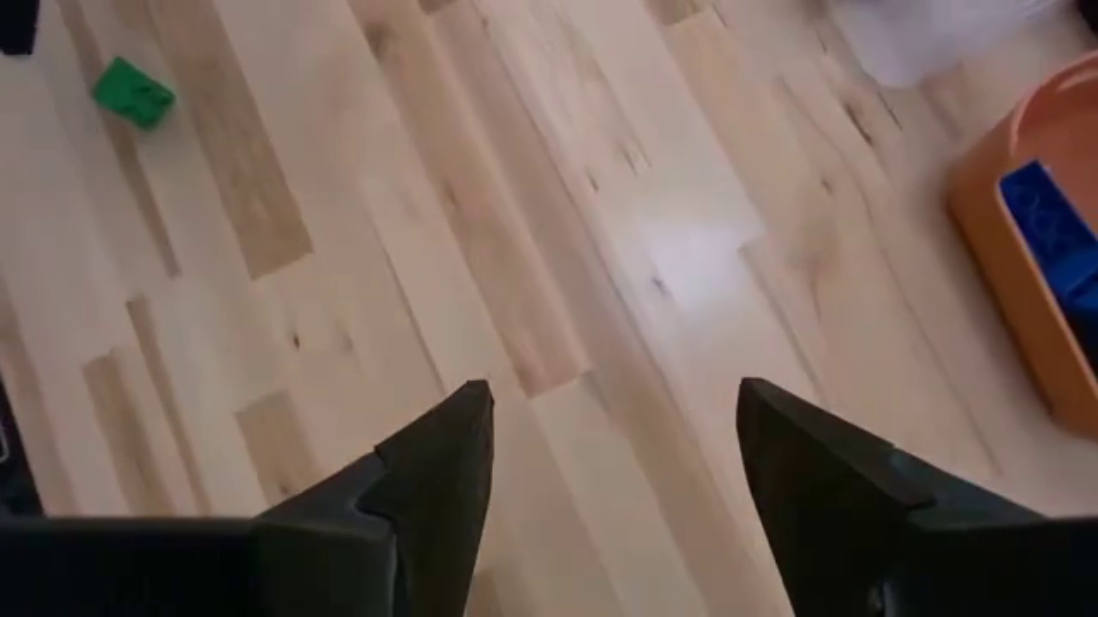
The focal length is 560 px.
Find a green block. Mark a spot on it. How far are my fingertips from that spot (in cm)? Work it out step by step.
Where the fingertips would meet: pixel (611, 408), depth ≈ 10.9 cm
Green block: pixel (132, 91), depth ≈ 35.7 cm
Forward = object depth - fingertip depth = 35.7 - 10.9 = 24.8 cm
Right of the fingertips ≈ -28.7 cm
Down from the fingertips ≈ -16.3 cm
Total distance = sqrt(forward^2 + right^2 + down^2) = sqrt(24.8^2 + (-28.7)^2 + (-16.3)^2) = 41.3 cm
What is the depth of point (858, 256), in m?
0.329
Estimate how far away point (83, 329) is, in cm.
36.8
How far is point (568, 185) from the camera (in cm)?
35.0
